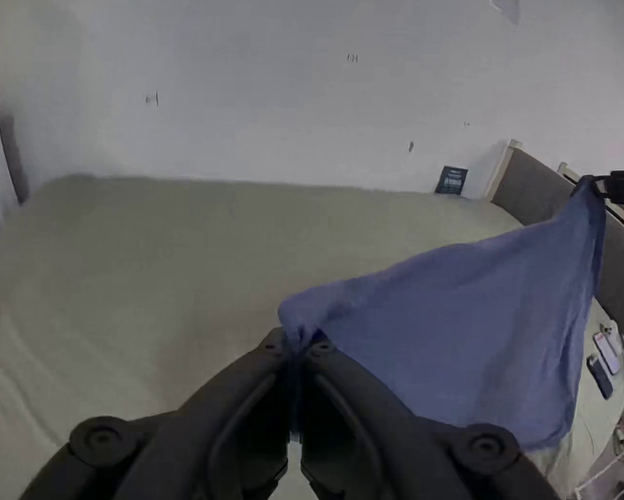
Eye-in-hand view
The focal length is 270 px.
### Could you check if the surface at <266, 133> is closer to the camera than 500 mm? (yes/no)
no

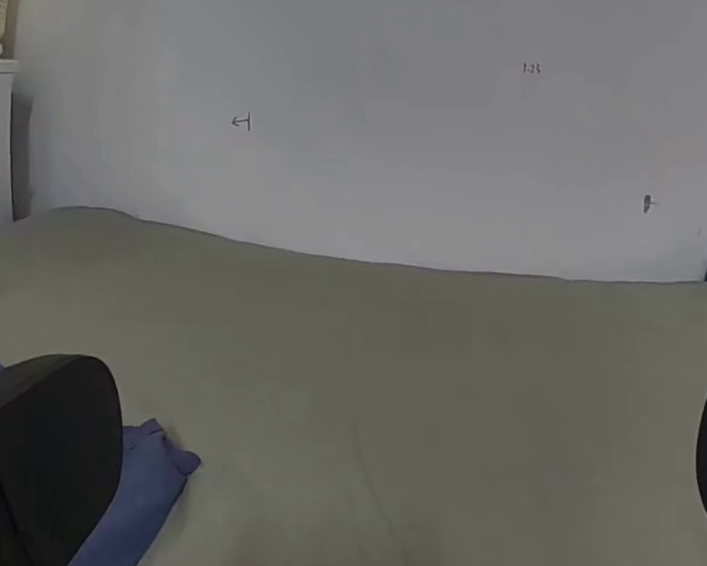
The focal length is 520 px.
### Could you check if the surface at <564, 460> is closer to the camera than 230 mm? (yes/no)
no

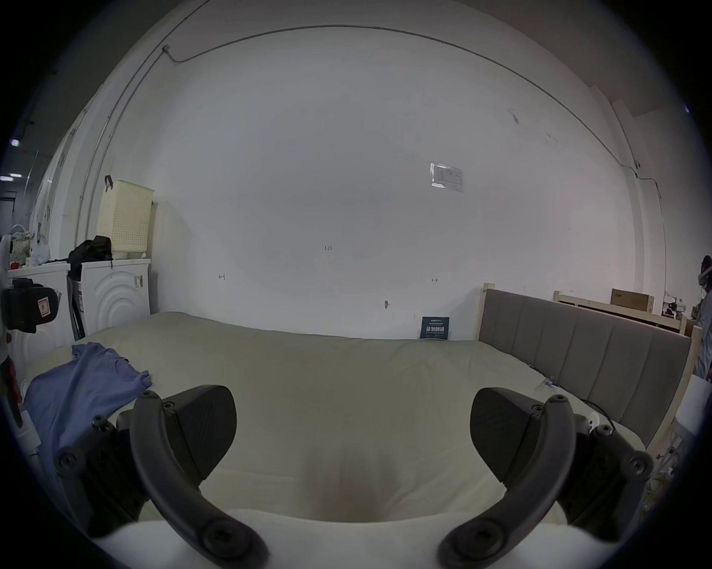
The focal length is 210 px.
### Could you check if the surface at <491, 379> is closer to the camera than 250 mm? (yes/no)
no

